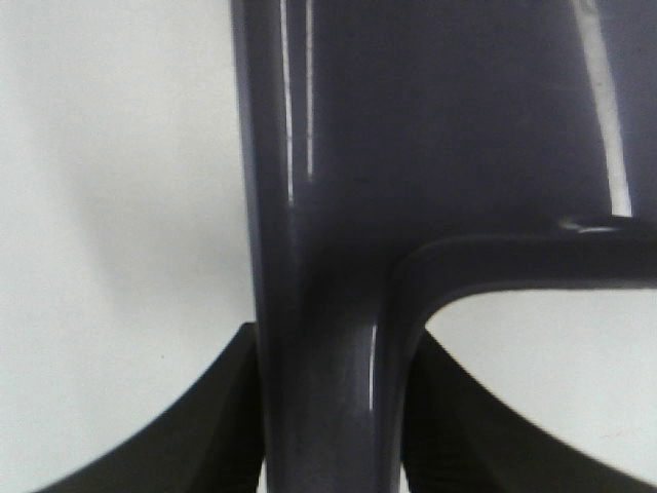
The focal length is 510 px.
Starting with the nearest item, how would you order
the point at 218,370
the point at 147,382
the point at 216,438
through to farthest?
the point at 216,438, the point at 218,370, the point at 147,382

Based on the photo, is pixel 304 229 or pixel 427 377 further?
pixel 304 229

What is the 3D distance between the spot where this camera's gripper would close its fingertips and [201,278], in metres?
0.053

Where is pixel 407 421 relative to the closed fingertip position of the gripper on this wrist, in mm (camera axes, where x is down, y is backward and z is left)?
(8, 18, -16)

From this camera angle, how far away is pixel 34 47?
0.443 feet

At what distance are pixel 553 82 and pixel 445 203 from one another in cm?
3.3

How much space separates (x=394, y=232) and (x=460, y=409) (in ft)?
0.143

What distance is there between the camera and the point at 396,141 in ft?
0.356

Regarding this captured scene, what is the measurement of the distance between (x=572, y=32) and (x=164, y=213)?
0.369ft

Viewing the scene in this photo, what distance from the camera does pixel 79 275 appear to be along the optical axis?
6.14 inches

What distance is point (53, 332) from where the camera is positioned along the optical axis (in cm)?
16.3

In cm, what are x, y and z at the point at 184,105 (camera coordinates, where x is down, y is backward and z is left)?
(-3.2, -13.9, 3.9)

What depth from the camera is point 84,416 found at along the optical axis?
0.173m

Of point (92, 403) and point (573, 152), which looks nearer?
point (573, 152)

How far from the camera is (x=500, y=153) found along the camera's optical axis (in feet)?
0.356

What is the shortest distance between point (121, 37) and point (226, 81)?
0.094 feet

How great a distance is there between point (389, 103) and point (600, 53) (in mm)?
43

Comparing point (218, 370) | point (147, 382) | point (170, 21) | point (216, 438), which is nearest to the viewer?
point (216, 438)

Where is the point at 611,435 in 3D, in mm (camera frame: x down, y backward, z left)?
(70, -170, -94)

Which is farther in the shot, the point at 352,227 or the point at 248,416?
the point at 352,227

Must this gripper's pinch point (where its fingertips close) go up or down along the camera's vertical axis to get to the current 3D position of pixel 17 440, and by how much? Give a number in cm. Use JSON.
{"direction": "down", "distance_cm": 4.4}

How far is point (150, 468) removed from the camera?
2.54 inches

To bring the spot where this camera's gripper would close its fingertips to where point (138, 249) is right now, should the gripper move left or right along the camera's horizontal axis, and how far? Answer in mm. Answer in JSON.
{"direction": "left", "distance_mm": 56}

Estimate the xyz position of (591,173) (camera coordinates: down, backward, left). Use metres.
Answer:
(-0.011, -0.110, -0.057)

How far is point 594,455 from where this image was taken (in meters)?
0.172

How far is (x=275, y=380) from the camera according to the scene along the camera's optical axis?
0.121 metres

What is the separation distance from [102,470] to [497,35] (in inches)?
3.94
